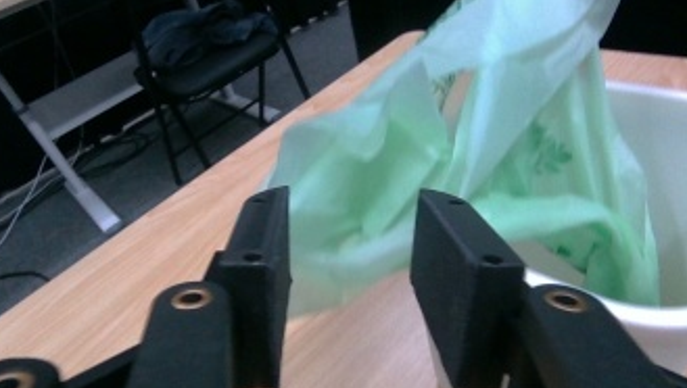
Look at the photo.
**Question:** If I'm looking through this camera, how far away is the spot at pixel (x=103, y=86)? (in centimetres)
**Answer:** Close to 167.0 centimetres.

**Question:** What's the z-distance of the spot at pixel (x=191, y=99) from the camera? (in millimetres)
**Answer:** 1203 millimetres.

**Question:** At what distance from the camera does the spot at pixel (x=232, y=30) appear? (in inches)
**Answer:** That's 51.3 inches.

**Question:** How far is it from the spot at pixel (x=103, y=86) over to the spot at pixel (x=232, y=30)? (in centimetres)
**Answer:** My estimate is 70.2 centimetres.

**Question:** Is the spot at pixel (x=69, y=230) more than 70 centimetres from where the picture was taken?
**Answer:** Yes

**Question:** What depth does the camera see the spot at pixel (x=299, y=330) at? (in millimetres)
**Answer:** Its depth is about 330 millimetres.

